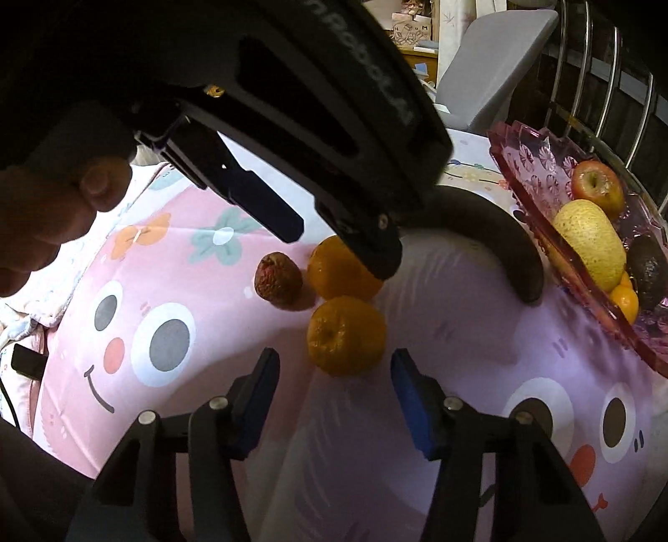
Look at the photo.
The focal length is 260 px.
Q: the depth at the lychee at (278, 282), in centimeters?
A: 15
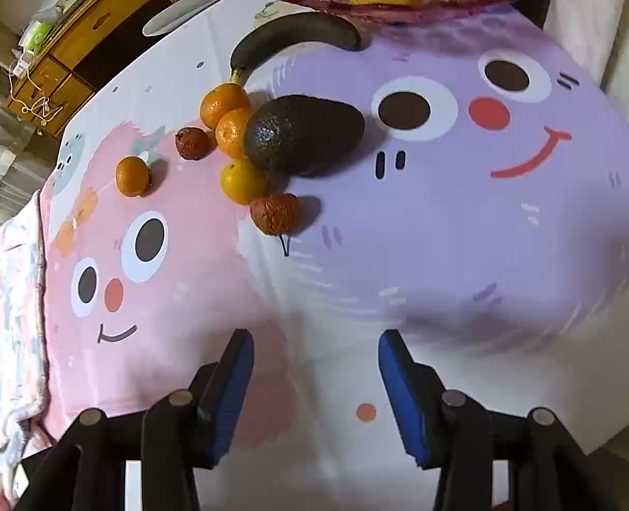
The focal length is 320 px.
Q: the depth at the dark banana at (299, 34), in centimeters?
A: 26
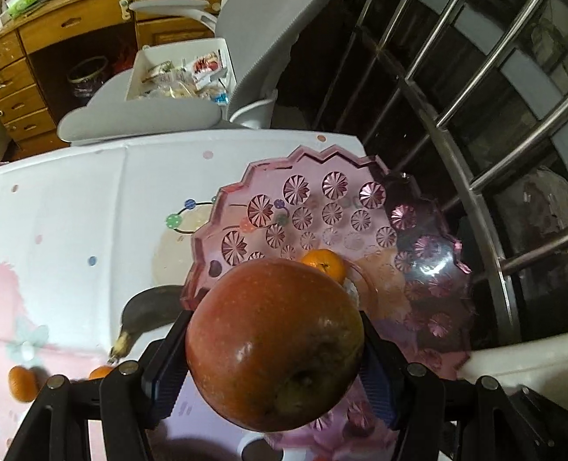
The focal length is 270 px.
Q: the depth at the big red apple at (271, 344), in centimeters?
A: 7
